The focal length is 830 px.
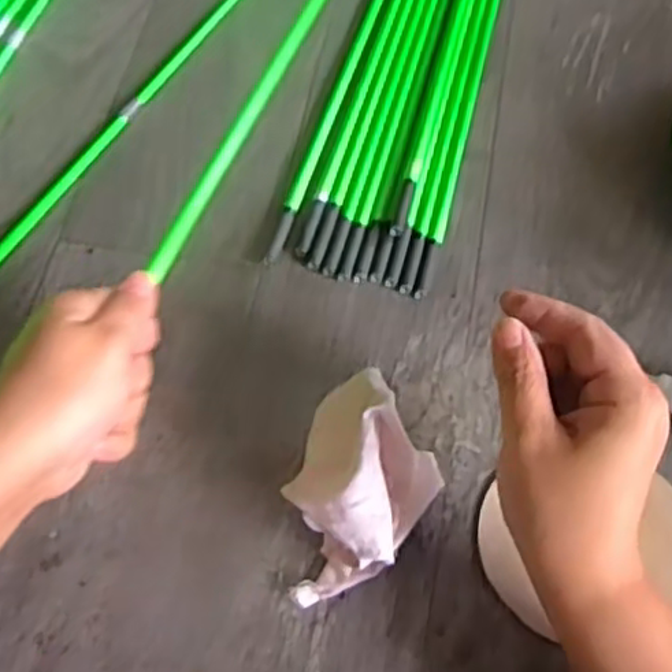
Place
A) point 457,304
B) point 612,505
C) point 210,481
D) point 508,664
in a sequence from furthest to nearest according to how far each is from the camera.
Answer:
point 457,304
point 210,481
point 508,664
point 612,505

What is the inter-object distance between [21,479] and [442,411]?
0.218 m

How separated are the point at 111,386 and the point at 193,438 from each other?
8.9 cm

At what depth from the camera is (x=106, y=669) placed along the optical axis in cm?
37.1

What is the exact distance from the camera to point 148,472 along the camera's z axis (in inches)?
16.67

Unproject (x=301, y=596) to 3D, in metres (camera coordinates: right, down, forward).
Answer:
(-0.016, 0.124, 0.382)

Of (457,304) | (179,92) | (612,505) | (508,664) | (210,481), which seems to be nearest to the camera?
(612,505)

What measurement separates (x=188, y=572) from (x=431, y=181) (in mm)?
277

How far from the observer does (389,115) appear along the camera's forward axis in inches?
21.80

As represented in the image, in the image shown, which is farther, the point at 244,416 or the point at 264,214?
the point at 264,214

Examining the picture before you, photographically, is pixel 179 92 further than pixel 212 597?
Yes

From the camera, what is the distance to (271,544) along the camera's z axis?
400 mm

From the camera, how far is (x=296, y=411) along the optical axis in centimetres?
44.4

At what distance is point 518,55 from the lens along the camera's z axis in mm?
593

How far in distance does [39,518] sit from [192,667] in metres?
0.111

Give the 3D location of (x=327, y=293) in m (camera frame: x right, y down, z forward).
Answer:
(-0.005, -0.022, 0.486)

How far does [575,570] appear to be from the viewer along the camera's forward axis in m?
0.308

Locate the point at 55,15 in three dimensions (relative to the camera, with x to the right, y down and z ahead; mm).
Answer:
(-192, -215, 608)

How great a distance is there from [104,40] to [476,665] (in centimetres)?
47.1

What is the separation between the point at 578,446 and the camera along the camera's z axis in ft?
1.032

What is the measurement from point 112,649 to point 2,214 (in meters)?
0.281

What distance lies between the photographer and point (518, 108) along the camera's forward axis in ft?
1.863

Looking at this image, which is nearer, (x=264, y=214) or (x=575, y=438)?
(x=575, y=438)
